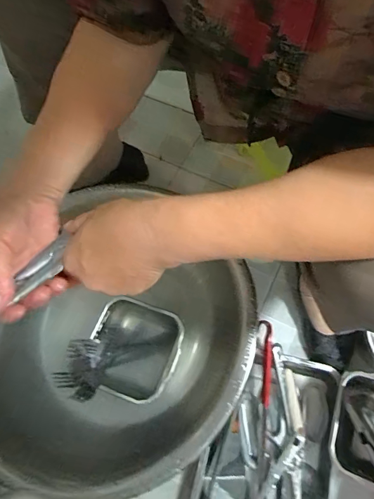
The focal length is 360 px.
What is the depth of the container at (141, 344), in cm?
60.1
